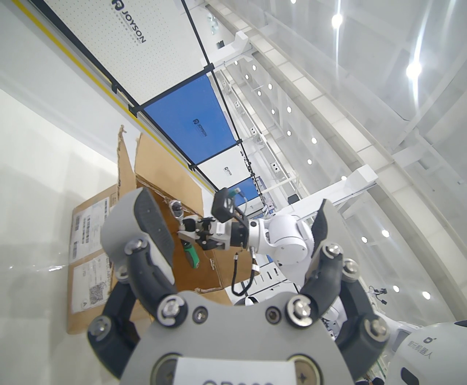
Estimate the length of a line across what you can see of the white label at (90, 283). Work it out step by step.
Real span ≈ 7.3 cm
Endpoints: (90, 307), (92, 259)
Span in pixels = √((92 − 90)² + (307 − 259)²) = 48 px
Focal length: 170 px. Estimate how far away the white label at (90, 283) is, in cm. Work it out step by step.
Depth = focal length × real span ÷ span in pixels = 170 × 7.3 ÷ 48 = 25.9 cm
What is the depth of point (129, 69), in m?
1.790
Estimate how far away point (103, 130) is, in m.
1.524
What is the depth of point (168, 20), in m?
1.564
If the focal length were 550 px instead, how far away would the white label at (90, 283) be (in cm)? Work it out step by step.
Depth = focal length × real span ÷ span in pixels = 550 × 7.3 ÷ 48 = 83.6 cm
